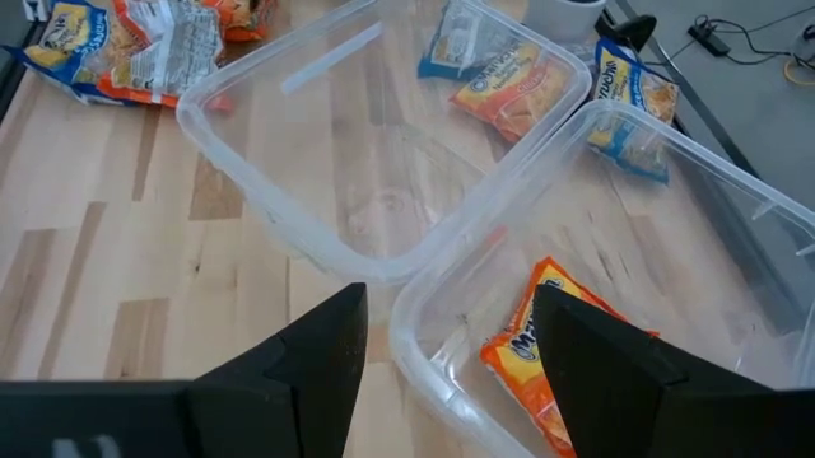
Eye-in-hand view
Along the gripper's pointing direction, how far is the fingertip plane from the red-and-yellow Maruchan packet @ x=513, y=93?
Roughly 0.325 m.

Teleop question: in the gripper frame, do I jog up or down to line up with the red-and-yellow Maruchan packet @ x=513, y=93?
Up.

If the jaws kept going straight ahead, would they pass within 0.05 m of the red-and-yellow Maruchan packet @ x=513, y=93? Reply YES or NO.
NO.

